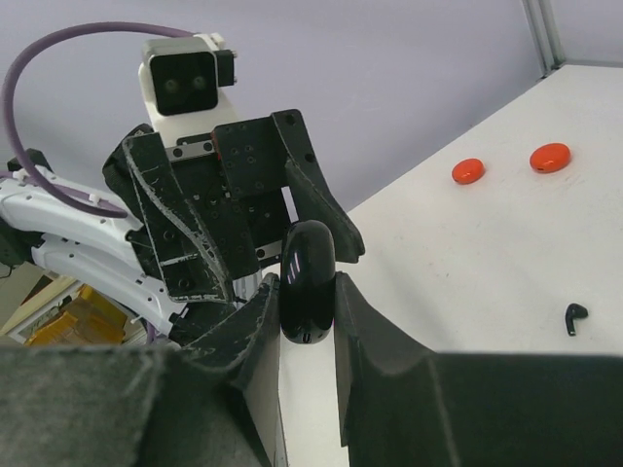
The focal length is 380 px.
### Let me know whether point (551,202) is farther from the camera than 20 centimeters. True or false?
True.

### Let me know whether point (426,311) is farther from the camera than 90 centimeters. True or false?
False.

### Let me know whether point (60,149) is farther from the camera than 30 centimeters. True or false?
True.

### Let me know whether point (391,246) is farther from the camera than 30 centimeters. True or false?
True.

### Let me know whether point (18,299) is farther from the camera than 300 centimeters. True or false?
False.

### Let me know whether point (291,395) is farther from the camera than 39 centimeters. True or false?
True.

